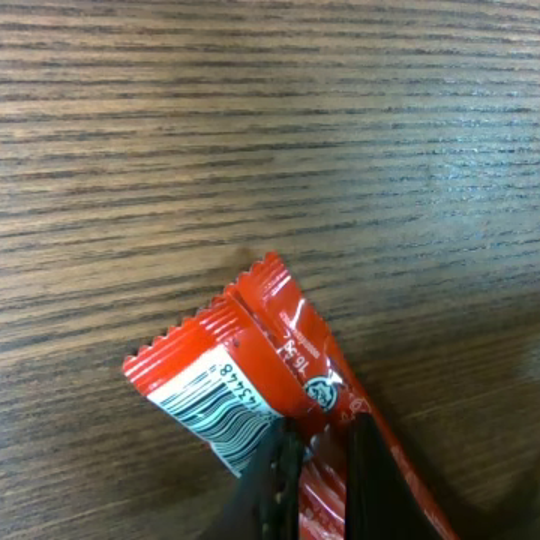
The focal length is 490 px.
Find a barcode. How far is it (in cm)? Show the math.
Position in the image: (210, 398)
Opposite edges: (197, 432), (245, 377)
Size in the image = √((245 - 197)² + (432 - 377)²) = 73 px
True size ≈ 1.4 cm
Depth = focal length · true size / size in the image = 490 · 1.4 / 73 = 9.4 cm
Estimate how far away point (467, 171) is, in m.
0.106
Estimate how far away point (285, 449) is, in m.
0.081
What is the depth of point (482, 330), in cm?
11.9
